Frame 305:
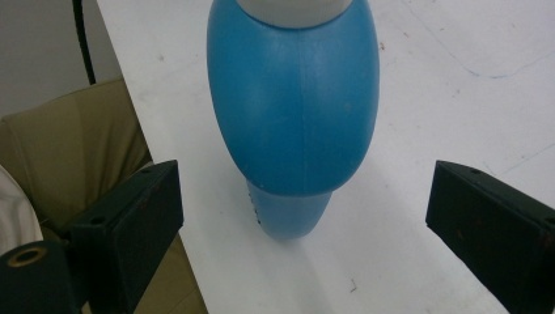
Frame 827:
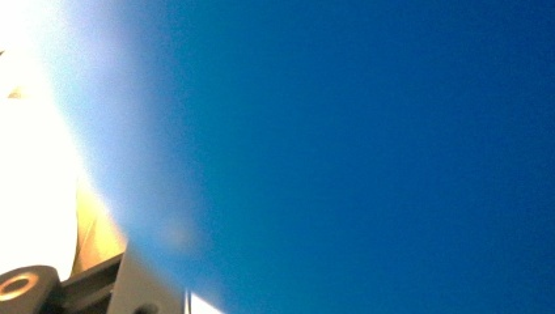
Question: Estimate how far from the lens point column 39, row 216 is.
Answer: 35.7 cm

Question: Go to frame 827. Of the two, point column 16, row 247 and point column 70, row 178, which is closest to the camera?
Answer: point column 16, row 247

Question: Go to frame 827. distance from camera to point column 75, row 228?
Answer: 37.6 cm

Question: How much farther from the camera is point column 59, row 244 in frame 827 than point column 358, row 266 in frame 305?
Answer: 14.3 cm

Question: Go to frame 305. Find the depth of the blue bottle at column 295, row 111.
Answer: 7.3 cm

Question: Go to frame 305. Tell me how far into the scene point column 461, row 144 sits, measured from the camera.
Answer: 24.8 cm

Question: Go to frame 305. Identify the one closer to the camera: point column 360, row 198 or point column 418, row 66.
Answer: point column 360, row 198

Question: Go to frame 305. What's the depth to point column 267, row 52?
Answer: 7.0 cm

